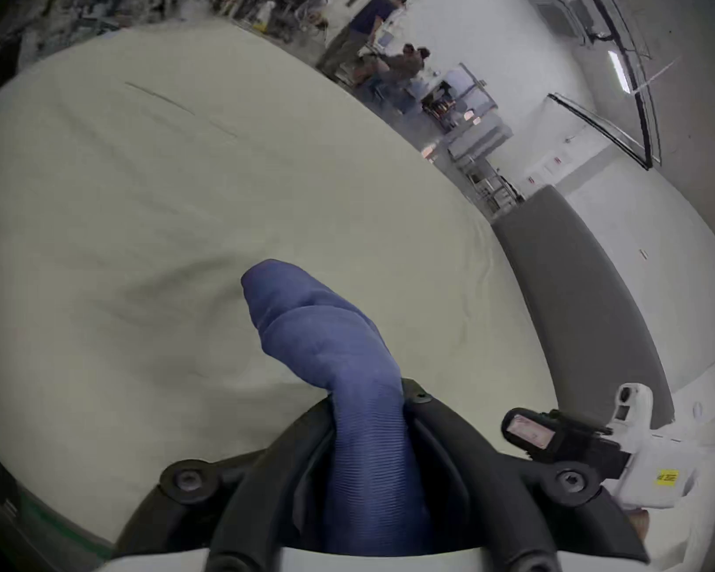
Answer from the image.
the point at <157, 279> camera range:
19.5 cm
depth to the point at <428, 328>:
44.2 cm
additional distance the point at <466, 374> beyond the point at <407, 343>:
6.1 cm
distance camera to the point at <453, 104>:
557.7 cm
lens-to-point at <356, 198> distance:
50.3 cm
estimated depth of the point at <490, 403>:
45.3 cm
